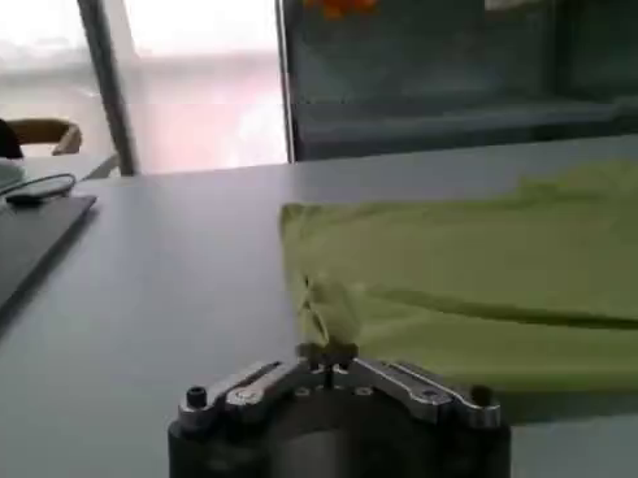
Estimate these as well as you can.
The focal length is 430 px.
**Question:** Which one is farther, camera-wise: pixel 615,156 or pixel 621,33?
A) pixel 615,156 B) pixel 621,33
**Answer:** B

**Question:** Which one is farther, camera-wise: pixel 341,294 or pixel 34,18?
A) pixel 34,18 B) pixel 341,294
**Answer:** A

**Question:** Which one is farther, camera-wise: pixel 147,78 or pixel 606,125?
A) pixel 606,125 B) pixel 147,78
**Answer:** B

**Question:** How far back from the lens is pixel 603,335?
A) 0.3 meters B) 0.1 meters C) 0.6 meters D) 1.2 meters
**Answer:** A

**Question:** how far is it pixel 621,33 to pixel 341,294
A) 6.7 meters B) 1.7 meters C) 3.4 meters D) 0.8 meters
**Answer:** B

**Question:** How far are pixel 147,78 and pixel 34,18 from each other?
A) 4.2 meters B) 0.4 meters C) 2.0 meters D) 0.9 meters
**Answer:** B

